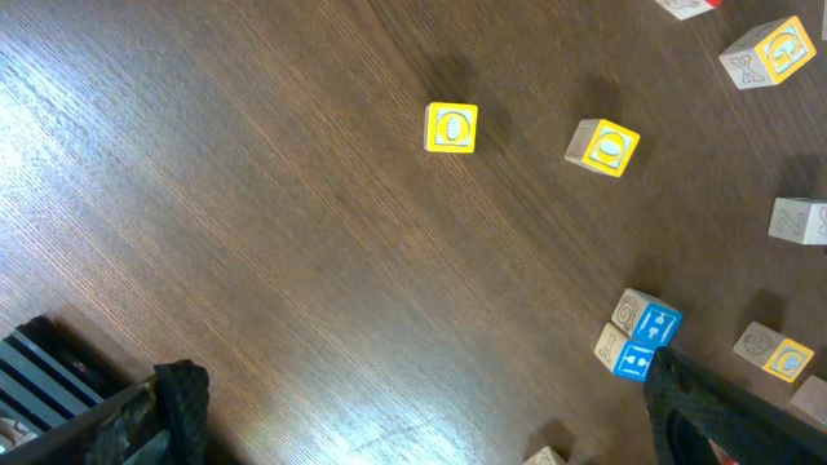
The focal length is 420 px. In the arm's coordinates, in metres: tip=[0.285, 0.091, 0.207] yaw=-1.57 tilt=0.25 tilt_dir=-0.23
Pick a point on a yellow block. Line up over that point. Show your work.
Yellow block: at (791, 357)
Going straight down, the gripper lands at: (395, 217)
Offset right in the image: about 0.306 m
Offset up in the image: about -0.106 m
Image right, in the arm's axes = (cos(yaw), sin(yaw)) = (cos(-1.57), sin(-1.57)) = (0.001, -1.000)
Image up, in the arm's axes = (-sin(yaw), cos(yaw)) = (1.000, 0.001)
Move = offset right * image right + offset up * image up = 0.306 * (0.001, -1.000) + (-0.106) * (1.000, 0.001) = (-0.106, -0.306) m
New position = tip + move = (0.285, 0.091) + (-0.106, -0.306) = (0.179, -0.215) m
Distance to move = sqrt((-0.106)^2 + (-0.306)^2) = 0.324 m
Lined up before the move (within 0.02 m)? 0.324 >= 0.02, so no
